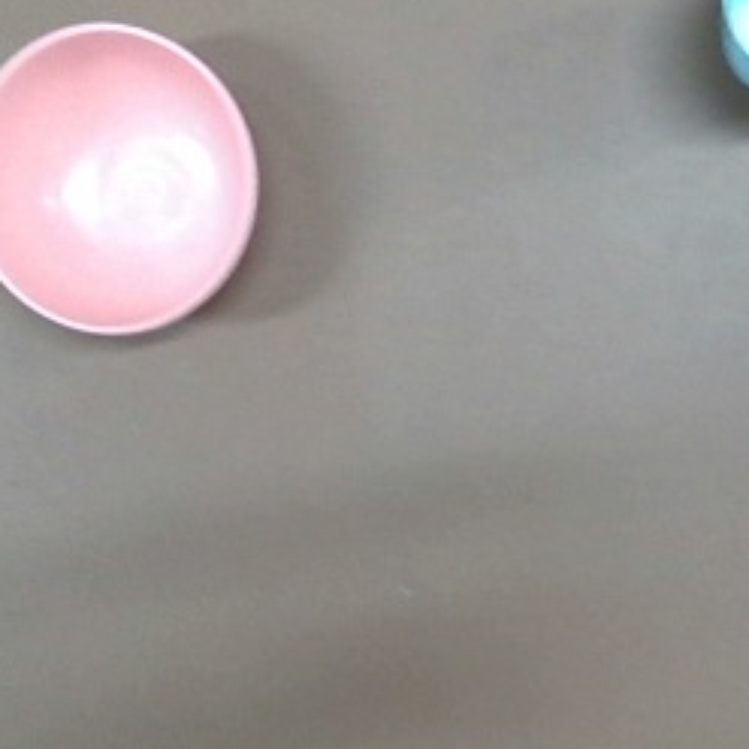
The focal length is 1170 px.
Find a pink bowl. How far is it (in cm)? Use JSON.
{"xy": [110, 182], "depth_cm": 55.4}
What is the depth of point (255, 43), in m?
0.550
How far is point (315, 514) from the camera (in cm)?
57.9
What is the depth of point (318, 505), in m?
0.578
